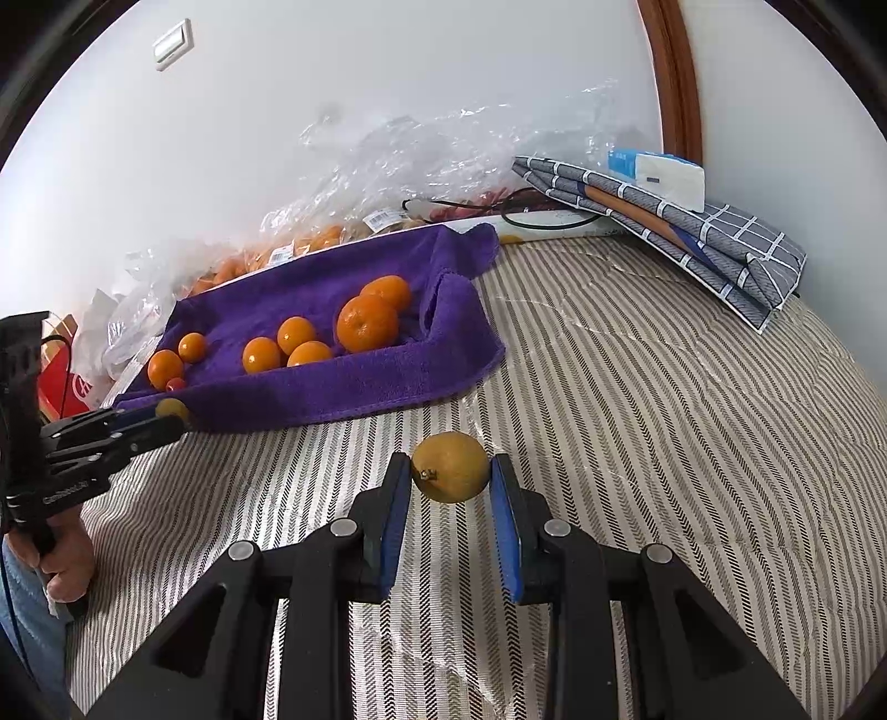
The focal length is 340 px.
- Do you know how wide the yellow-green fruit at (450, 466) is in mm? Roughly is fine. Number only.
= 26
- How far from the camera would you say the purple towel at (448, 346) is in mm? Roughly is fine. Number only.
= 180
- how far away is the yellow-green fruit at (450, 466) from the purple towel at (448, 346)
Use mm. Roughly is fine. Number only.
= 84
